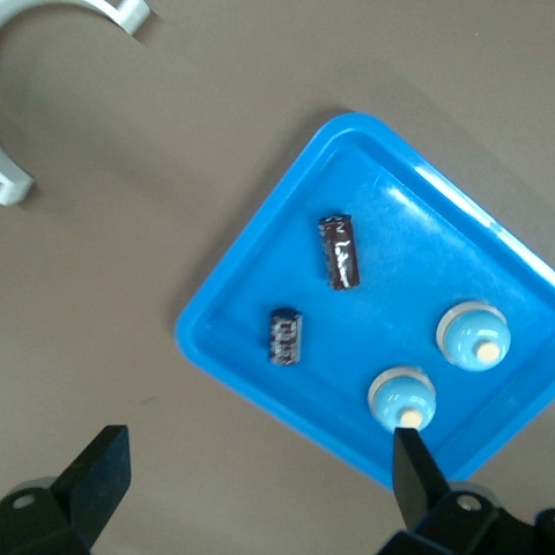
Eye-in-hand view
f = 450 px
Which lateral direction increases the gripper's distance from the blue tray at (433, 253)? left
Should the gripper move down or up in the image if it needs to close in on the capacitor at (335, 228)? up
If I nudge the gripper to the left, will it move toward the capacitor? no
